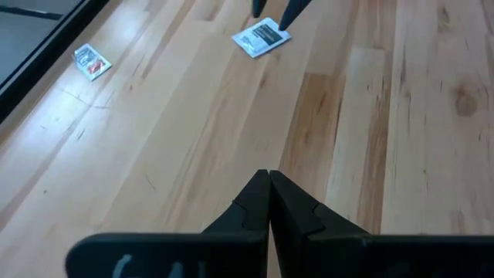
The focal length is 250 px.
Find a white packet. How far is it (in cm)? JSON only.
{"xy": [261, 38], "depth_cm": 30.5}
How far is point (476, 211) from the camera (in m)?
0.19
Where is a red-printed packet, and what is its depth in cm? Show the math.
Pixel: (93, 65)
Edge pixels: (81, 70), (98, 53)
Size in pixels = sqrt((98 - 81)^2 + (70 - 53)^2) = 24 px
True size ≈ 3.1 cm
Distance = focal length * true size / size in pixels = 250 * 3.1 / 24 = 32.3 cm
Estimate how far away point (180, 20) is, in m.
0.34
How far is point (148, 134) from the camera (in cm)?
25.6
